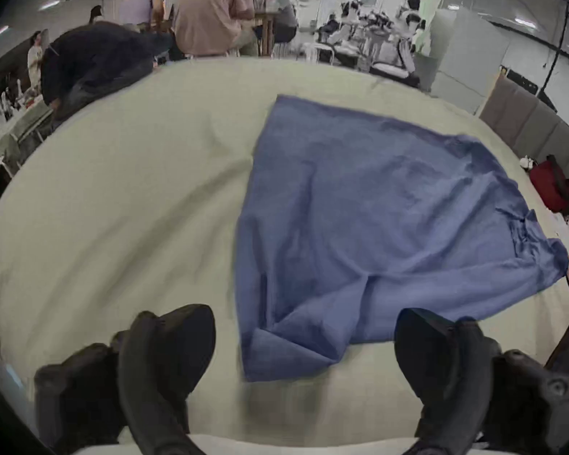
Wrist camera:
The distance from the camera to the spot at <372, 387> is 125 millimetres.
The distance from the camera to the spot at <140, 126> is 310 millimetres.
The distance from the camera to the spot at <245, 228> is 192 millimetres.
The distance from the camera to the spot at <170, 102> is 372 millimetres.
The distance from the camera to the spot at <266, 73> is 520 millimetres.
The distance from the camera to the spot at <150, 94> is 422 millimetres.
